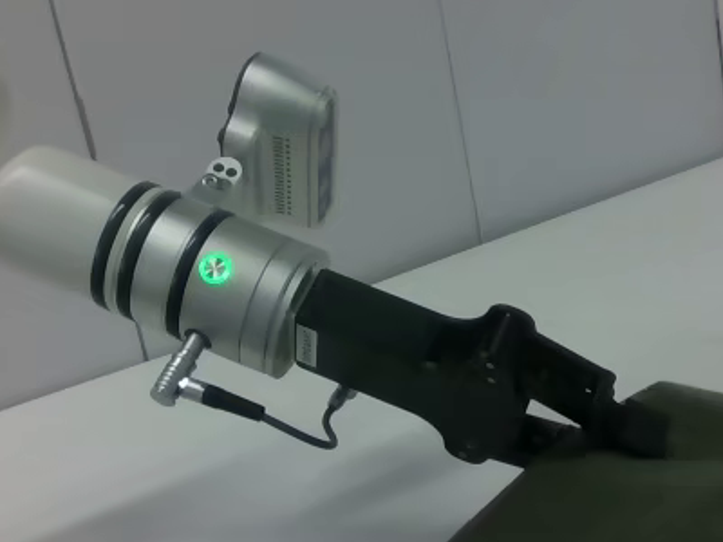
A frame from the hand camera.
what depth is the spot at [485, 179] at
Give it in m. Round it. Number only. 1.15
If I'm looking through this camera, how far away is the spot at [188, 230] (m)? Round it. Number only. 0.47
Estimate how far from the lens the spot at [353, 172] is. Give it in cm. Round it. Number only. 105
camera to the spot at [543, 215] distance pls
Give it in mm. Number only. 1193
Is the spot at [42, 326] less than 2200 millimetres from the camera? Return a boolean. true
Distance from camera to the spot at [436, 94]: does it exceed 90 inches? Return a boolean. false
